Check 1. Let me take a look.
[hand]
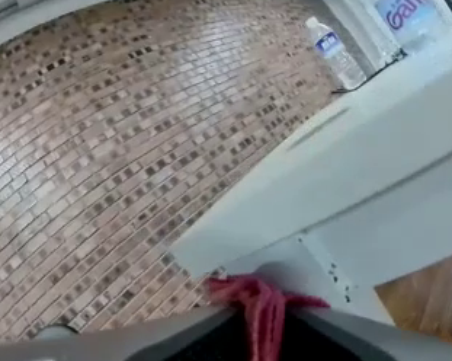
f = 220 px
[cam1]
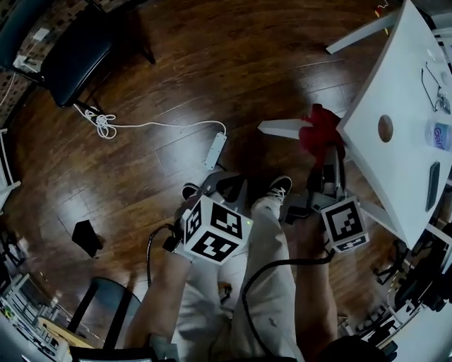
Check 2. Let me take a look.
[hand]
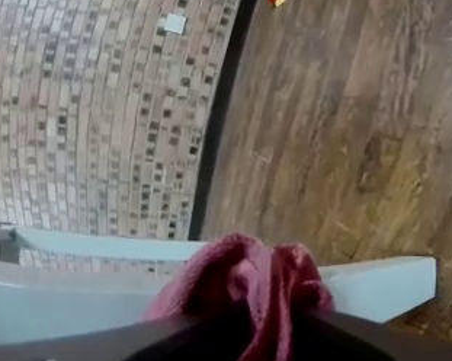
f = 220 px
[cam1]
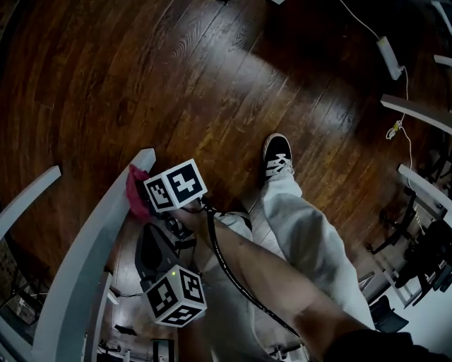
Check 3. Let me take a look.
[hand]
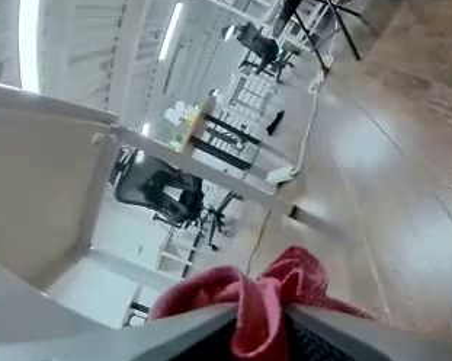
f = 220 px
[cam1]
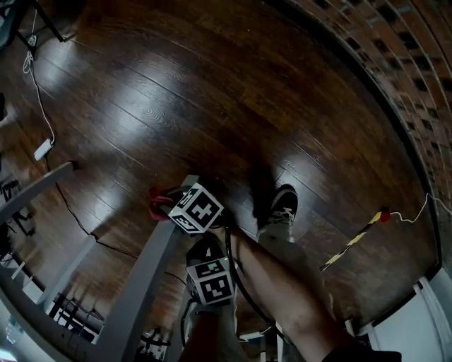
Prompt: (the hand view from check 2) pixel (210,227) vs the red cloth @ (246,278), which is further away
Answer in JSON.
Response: {"value": "pixel (210,227)"}

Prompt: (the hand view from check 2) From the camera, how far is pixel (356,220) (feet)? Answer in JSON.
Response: {"value_ft": 1.1}

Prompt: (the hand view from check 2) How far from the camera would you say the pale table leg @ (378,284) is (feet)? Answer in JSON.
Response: {"value_ft": 0.5}

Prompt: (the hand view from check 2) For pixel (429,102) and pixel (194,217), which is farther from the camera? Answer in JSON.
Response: {"value": "pixel (194,217)"}

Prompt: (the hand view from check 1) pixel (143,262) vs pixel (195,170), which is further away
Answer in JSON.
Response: {"value": "pixel (195,170)"}

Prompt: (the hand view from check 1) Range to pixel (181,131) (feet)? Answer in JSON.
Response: {"value_ft": 4.4}

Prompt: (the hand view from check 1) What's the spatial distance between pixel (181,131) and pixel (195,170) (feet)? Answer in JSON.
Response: {"value_ft": 0.9}

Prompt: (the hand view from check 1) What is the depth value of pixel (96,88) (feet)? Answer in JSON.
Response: {"value_ft": 4.0}

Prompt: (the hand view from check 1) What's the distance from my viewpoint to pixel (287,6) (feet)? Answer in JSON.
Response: {"value_ft": 7.3}

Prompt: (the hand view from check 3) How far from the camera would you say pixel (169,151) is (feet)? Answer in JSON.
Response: {"value_ft": 2.5}

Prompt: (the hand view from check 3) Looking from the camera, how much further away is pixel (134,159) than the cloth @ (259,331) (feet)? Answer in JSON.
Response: {"value_ft": 5.7}

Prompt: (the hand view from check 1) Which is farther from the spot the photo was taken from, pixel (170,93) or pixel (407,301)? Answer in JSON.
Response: {"value": "pixel (170,93)"}

